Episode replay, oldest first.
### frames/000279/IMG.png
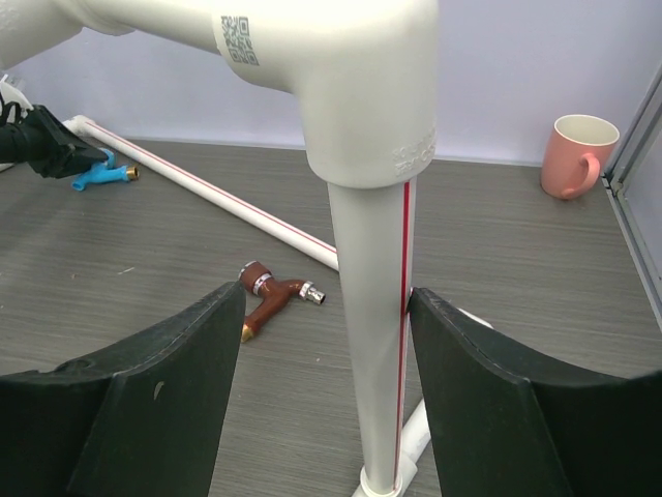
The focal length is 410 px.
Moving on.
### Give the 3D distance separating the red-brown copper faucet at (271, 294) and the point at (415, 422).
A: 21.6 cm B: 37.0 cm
A: 21.6 cm

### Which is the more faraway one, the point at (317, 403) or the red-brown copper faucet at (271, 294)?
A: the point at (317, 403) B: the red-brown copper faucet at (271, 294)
B: the red-brown copper faucet at (271, 294)

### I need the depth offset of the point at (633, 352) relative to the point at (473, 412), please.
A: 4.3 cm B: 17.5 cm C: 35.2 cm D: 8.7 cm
C: 35.2 cm

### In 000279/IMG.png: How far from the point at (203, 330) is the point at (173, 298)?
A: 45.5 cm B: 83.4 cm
A: 45.5 cm

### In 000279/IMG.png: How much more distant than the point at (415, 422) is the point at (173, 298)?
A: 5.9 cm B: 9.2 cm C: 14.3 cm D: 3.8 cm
C: 14.3 cm

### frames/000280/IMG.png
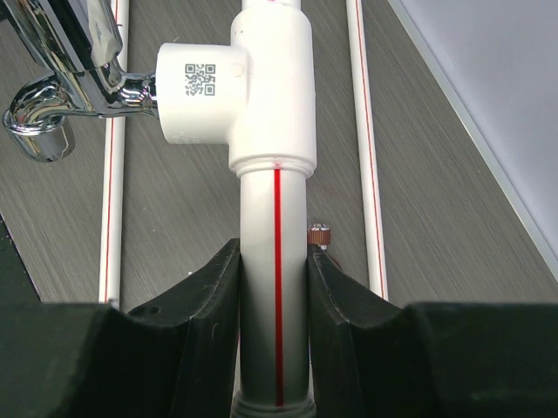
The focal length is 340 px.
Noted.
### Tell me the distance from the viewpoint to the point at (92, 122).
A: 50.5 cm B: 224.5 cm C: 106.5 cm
A: 50.5 cm

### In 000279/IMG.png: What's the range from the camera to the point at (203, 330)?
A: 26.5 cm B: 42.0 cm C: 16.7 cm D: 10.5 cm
D: 10.5 cm

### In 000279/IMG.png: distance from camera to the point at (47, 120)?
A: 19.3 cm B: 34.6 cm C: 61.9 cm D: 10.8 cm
C: 61.9 cm

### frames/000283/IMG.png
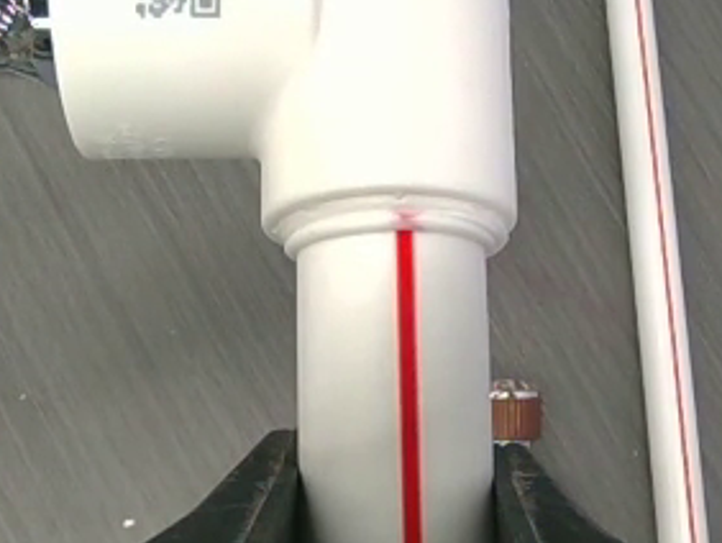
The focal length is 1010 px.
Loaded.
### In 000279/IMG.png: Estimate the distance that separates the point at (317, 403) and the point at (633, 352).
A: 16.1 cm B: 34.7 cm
B: 34.7 cm

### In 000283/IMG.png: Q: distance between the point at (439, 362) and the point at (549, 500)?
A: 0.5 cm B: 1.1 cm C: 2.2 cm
C: 2.2 cm

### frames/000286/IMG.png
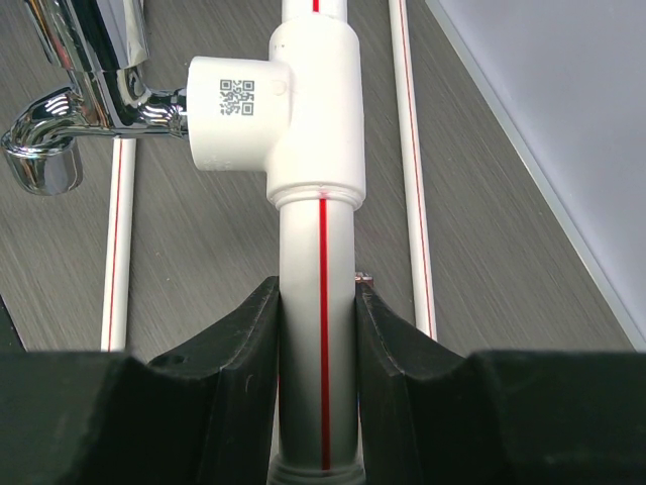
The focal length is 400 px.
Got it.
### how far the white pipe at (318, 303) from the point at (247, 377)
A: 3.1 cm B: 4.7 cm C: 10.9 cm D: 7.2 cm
B: 4.7 cm

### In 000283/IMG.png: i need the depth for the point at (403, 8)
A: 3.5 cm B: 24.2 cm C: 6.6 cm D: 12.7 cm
D: 12.7 cm

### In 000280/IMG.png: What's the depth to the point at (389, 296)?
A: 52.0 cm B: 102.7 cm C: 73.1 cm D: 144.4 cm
A: 52.0 cm

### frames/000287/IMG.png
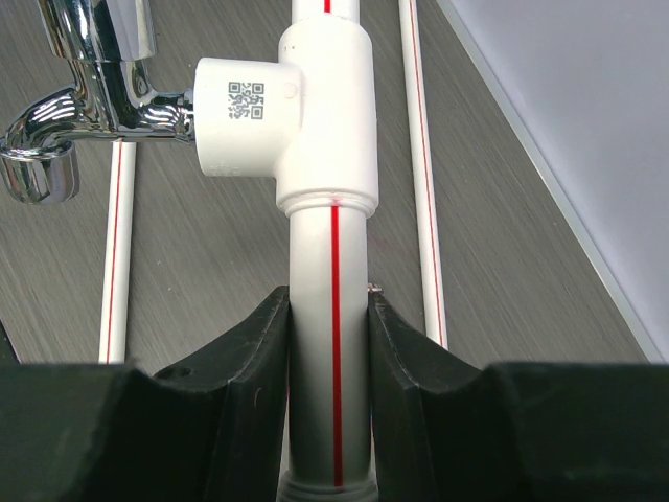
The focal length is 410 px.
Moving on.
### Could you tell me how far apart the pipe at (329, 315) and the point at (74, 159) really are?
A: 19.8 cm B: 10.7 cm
B: 10.7 cm

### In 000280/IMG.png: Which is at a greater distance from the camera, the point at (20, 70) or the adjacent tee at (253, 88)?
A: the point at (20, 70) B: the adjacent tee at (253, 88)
A: the point at (20, 70)

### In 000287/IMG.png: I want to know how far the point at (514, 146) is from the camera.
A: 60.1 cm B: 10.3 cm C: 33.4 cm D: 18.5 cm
A: 60.1 cm

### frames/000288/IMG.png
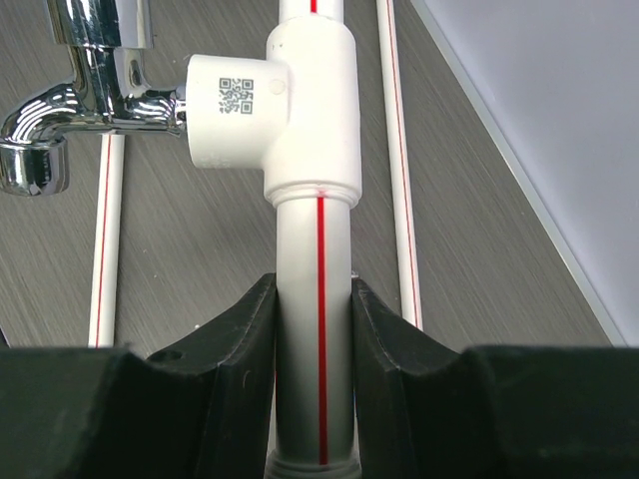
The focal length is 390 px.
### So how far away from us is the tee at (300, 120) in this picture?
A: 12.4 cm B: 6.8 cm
A: 12.4 cm

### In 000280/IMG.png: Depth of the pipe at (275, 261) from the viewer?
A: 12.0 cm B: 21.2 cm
A: 12.0 cm

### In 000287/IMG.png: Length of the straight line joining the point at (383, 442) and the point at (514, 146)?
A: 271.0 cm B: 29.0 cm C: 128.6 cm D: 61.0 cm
D: 61.0 cm

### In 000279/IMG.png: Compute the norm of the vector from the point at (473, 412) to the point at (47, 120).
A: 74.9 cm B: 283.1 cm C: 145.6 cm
A: 74.9 cm

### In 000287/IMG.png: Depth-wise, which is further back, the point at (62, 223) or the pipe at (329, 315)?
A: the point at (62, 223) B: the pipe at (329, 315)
A: the point at (62, 223)

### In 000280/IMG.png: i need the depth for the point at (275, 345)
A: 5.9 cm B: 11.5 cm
B: 11.5 cm

